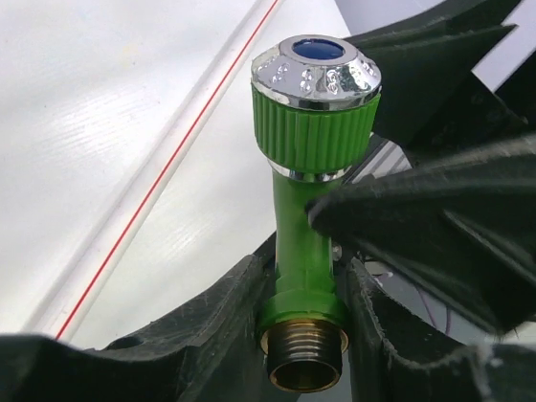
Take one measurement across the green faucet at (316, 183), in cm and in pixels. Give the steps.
Physical size ≈ 10.0 cm
Edge pixels: (316, 35), (316, 391)
Size in the image = 391 − 35 = 356 px
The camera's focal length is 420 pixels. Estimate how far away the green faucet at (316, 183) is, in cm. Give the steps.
Depth = focal length × physical size ÷ size in the image = 420 × 10.0 ÷ 356 = 11.8 cm
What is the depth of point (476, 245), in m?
0.13
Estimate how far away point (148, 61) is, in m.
0.41
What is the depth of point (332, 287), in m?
0.13
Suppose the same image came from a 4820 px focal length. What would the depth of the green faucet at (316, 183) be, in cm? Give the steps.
Depth = focal length × physical size ÷ size in the image = 4820 × 10.0 ÷ 356 = 135.4 cm
